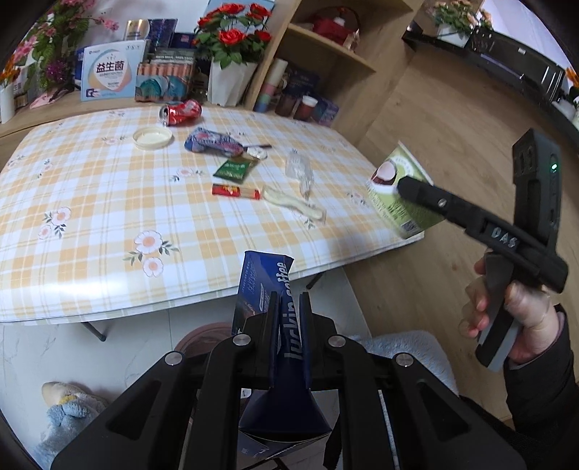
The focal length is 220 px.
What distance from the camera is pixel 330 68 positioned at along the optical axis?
885mm

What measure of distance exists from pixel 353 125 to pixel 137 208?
2.994 feet

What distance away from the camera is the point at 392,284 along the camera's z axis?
0.80 metres

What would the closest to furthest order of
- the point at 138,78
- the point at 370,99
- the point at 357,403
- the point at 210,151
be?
the point at 357,403, the point at 210,151, the point at 138,78, the point at 370,99

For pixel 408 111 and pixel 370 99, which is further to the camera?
pixel 370 99

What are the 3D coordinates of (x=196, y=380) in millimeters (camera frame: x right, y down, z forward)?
(-31, 48, 60)

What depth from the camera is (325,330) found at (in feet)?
0.28

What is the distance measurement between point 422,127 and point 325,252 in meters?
0.69

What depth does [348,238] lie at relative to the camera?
420 millimetres

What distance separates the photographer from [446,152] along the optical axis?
22.90 inches

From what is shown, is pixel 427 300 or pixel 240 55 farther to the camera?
pixel 427 300

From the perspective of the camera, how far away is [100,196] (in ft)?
0.84

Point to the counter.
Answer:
(91, 224)

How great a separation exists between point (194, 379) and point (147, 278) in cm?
21.7

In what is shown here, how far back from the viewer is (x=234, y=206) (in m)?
0.35

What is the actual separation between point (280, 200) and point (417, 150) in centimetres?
64.0

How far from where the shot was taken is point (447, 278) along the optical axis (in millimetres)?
589

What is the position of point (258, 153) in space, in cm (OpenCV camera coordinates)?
(-6.5, -19.4, 46.9)
